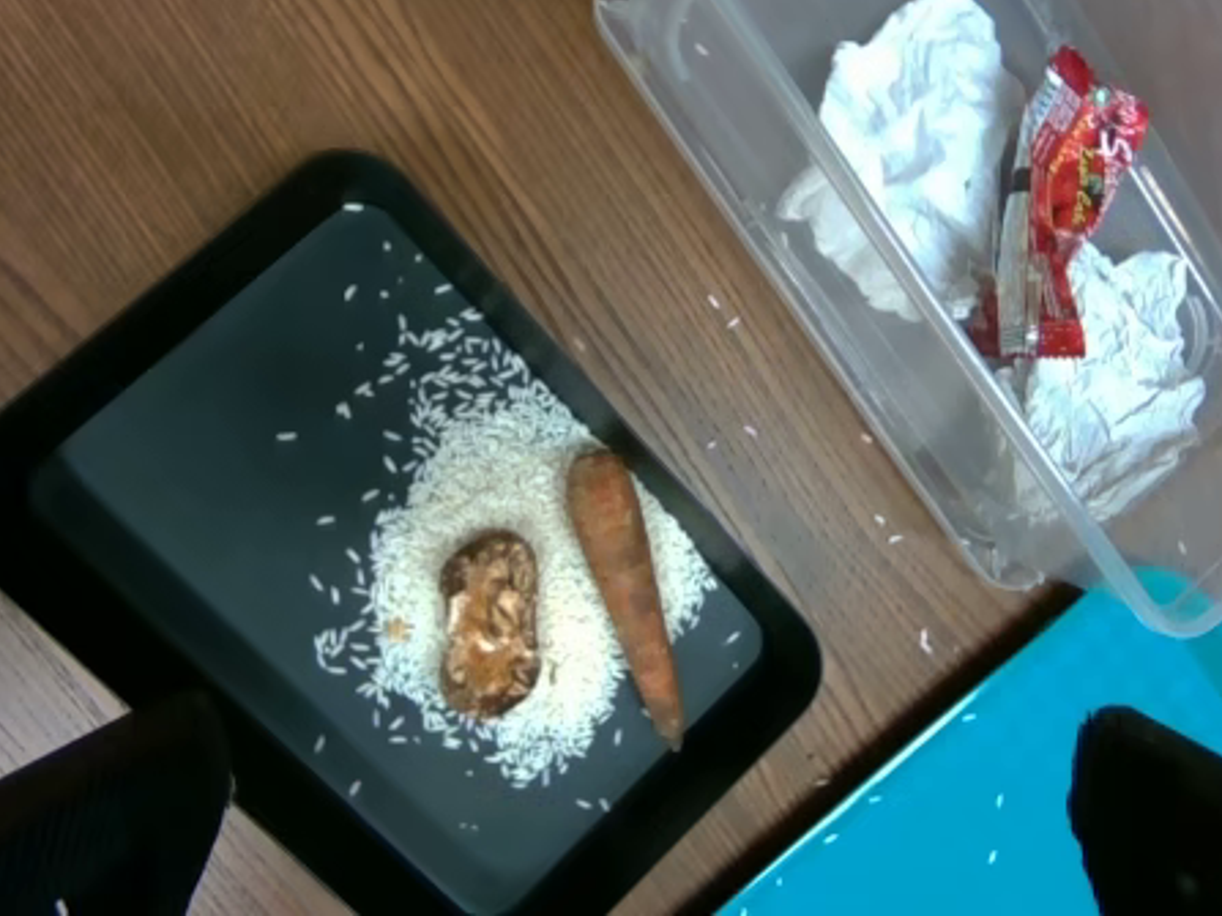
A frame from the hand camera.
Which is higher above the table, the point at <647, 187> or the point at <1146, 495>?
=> The point at <1146, 495> is higher.
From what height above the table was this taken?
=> It's 35.5 centimetres up.
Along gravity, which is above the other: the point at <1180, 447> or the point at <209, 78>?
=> It's the point at <1180, 447>.
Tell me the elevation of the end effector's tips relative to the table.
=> I'd estimate 26.3 centimetres.
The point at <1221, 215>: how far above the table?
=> It's 2.9 centimetres up.
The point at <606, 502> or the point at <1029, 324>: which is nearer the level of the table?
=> It's the point at <606, 502>.
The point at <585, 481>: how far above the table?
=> Its height is 2.6 centimetres.
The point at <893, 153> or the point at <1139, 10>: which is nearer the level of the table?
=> It's the point at <893, 153>.
